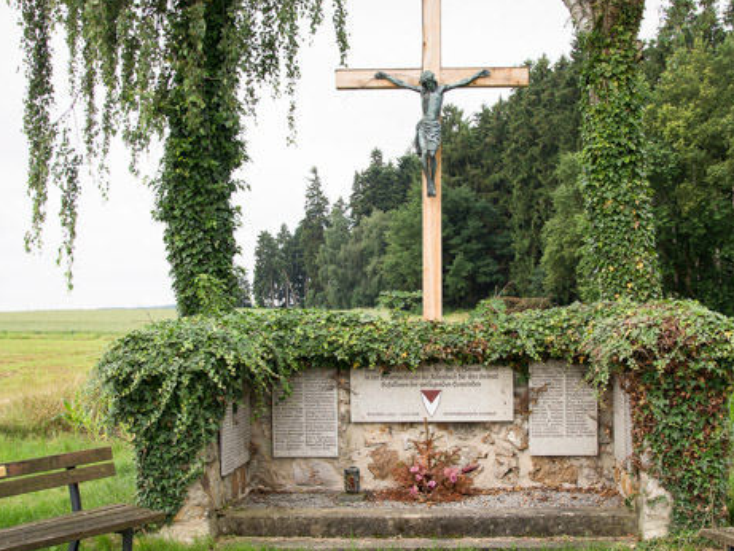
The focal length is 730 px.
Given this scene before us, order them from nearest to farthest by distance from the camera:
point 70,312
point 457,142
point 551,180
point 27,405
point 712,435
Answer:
point 712,435
point 27,405
point 551,180
point 457,142
point 70,312

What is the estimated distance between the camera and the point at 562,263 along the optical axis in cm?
3166

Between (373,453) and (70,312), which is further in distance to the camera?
(70,312)

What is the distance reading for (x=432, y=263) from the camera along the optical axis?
743 cm

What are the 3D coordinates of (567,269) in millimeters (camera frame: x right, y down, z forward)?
(8983, -242, 31958)

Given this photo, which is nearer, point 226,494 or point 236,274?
point 226,494

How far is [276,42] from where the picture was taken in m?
8.69

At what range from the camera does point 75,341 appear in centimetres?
3915

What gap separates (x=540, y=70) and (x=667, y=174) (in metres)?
12.3

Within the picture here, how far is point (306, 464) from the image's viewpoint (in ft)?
22.9

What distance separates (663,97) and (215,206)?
29421 millimetres

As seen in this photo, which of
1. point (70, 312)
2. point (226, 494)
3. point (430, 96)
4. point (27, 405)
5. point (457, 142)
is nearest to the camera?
point (226, 494)

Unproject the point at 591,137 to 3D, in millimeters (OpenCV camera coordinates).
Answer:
(2420, -1475, 7773)

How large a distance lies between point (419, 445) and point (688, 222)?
2756 cm

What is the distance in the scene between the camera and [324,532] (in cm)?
585

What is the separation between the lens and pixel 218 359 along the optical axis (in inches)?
235

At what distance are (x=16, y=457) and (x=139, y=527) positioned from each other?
5.63 meters

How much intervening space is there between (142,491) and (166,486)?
0.73ft

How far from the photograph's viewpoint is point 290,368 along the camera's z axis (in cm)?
688

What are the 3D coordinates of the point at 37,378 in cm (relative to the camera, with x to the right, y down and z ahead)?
(-833, 265, 1912)

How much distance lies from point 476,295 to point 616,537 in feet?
127

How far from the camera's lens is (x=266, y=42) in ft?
28.5

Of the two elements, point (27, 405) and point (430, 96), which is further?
point (27, 405)
